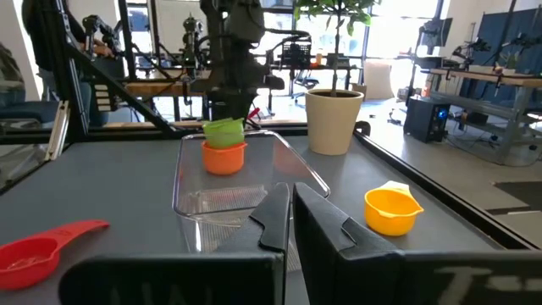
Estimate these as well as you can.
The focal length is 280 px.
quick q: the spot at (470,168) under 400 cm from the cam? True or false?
True
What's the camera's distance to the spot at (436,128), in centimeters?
335.7 cm
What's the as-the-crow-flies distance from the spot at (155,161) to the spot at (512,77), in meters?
3.076 m
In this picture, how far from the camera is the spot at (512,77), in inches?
94.7 in
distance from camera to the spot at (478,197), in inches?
86.4 in
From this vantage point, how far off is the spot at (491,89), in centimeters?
337.7 cm
